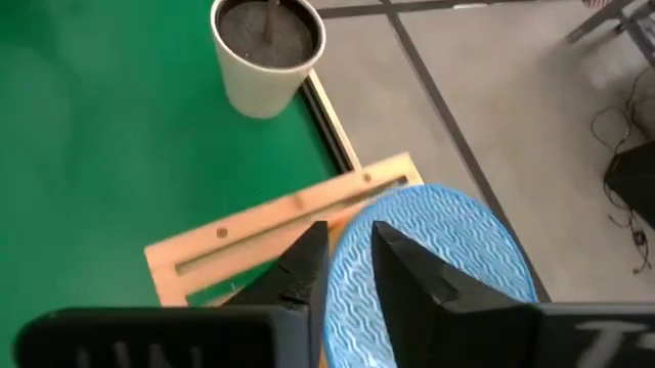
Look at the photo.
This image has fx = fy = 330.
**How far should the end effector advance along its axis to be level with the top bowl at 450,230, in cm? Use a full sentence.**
The approach depth from the fingertips to the top bowl at 450,230 is about 6.8 cm.

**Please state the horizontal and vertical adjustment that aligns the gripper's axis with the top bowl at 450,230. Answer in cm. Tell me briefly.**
Move the gripper 5.8 cm right and 3.2 cm down.

